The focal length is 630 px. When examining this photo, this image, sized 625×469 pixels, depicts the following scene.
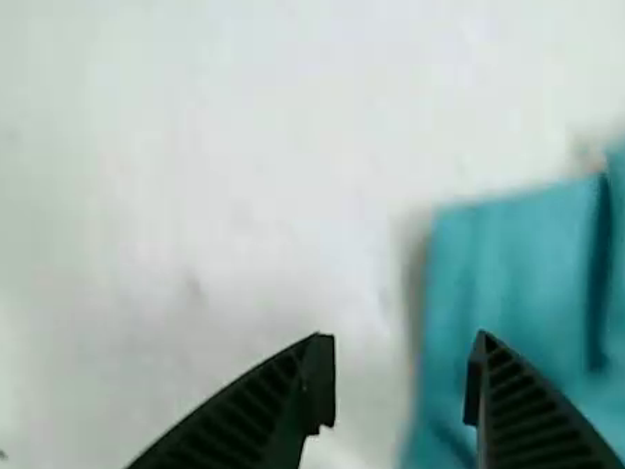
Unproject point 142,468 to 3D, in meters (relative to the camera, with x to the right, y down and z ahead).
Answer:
(-0.024, 0.034, 0.092)

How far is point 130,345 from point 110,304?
16 mm

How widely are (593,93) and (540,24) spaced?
0.101ft

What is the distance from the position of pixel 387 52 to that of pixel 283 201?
64 millimetres

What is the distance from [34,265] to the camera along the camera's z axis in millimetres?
227

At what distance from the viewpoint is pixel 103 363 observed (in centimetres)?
21.1

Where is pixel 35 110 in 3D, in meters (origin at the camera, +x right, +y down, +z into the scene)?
(-0.102, -0.045, 0.245)

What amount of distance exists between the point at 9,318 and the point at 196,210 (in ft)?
0.24

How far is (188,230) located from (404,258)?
0.07 metres

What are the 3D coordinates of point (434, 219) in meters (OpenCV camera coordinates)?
(0.039, -0.005, 0.197)

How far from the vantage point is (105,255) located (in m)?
0.22

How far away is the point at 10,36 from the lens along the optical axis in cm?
25.7

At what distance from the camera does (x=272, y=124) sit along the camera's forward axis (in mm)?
222

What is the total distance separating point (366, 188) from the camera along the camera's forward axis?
0.681 feet

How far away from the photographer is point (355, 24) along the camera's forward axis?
8.90 inches

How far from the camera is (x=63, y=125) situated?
240 millimetres

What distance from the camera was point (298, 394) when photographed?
4.54 inches

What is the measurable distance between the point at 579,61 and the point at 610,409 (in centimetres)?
11.2
